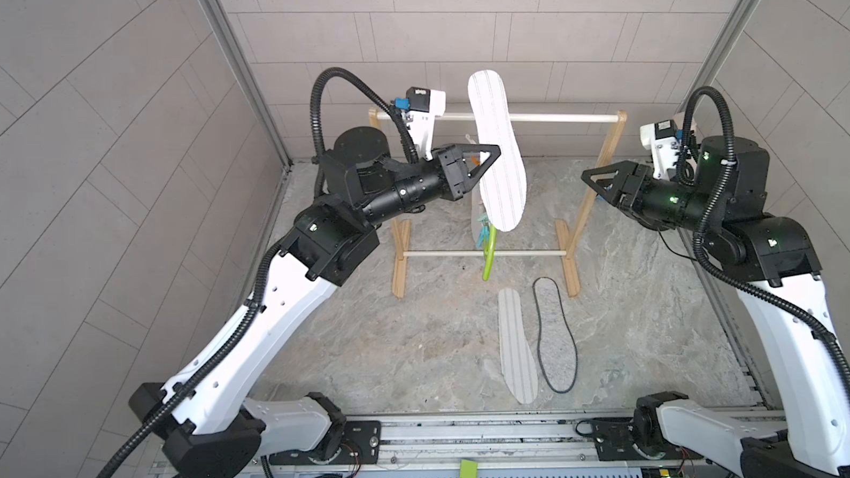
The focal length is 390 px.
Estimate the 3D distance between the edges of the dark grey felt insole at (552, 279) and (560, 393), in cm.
24.9
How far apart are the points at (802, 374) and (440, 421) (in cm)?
59.7
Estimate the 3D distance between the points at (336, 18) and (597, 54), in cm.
64.7
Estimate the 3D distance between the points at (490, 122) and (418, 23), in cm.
52.1
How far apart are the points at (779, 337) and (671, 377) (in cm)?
48.0
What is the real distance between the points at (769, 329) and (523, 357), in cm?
50.9
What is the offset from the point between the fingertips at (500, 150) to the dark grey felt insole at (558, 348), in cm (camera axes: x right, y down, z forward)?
16.0, 39.6, 31.5
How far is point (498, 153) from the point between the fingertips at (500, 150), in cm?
0.8
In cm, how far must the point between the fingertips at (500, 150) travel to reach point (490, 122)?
4.1
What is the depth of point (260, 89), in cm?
105.9
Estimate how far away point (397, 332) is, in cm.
88.1
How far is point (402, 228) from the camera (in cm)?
104.8
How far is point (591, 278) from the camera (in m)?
0.969
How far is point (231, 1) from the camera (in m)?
0.891
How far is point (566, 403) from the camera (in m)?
0.791
